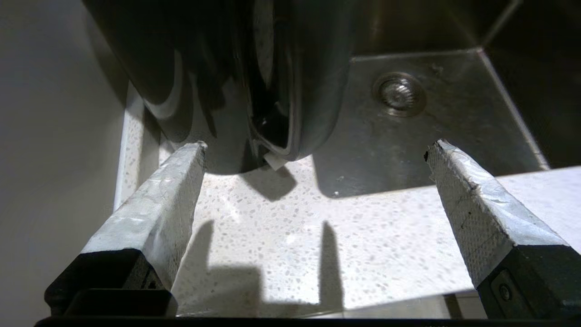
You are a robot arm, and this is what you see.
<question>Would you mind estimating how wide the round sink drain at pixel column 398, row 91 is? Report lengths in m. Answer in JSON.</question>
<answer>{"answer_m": 0.112}</answer>
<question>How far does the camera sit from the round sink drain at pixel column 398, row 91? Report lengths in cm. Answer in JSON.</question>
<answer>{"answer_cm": 63.6}</answer>
